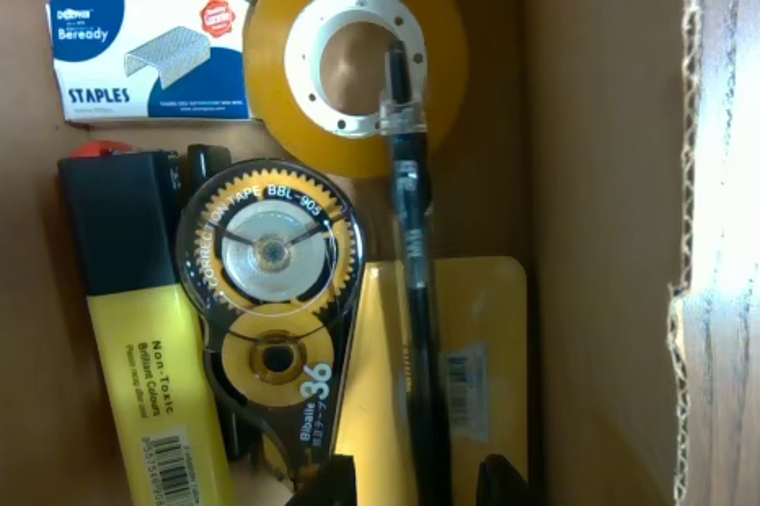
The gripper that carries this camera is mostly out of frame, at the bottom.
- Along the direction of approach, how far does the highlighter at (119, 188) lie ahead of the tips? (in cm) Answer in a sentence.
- It's 5.6 cm.
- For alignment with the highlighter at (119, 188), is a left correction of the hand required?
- Yes.
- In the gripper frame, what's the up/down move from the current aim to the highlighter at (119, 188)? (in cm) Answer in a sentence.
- That's 3.9 cm up, gripper frame.
